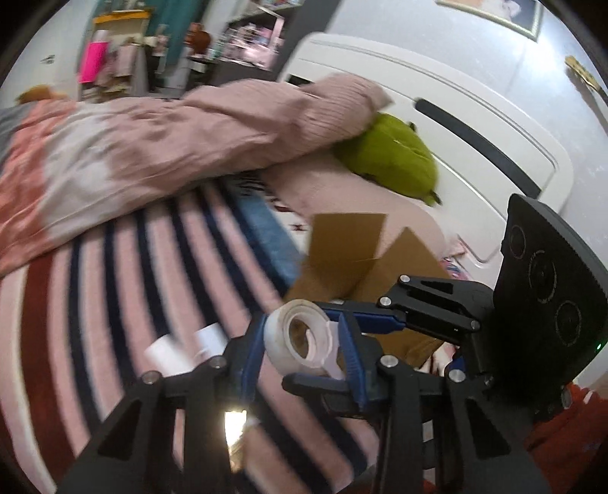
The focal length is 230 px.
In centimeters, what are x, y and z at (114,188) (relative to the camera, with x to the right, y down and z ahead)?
(-32.3, -11.7, 28.9)

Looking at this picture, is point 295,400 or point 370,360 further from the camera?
point 295,400

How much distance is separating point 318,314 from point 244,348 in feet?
0.155

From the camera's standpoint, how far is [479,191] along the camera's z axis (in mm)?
545

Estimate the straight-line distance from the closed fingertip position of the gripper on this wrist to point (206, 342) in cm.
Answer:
19.4

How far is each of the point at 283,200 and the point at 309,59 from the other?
3.329ft

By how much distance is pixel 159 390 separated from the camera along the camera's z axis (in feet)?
0.204

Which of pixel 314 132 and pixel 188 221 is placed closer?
pixel 188 221

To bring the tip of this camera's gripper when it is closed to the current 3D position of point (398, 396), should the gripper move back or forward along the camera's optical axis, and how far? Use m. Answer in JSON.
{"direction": "back", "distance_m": 0.070}

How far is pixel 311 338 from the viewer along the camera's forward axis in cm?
12.0

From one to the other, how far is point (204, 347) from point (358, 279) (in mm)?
248

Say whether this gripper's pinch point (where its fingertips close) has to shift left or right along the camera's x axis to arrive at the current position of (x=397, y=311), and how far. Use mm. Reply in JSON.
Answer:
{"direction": "right", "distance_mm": 57}

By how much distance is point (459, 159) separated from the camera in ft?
1.884

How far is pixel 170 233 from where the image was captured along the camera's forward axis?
1.221 feet

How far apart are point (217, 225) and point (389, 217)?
36.2 centimetres

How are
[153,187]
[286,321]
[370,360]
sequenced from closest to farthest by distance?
[370,360]
[286,321]
[153,187]

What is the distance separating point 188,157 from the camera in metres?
0.354

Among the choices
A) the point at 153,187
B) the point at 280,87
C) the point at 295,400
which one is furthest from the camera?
the point at 280,87

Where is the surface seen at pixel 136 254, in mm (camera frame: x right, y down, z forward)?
(-274, -4, 311)

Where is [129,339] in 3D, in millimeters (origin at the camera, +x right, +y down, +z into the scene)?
(-221, 106, 223)

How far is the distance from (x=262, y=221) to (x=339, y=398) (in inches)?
17.07

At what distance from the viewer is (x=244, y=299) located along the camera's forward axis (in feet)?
1.112

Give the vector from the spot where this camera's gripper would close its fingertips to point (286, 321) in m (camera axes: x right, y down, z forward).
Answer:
(-0.008, -0.003, -0.017)

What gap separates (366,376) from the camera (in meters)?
0.075

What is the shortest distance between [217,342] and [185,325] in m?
0.052

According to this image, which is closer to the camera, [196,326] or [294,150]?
[196,326]

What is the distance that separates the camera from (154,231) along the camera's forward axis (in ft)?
1.178
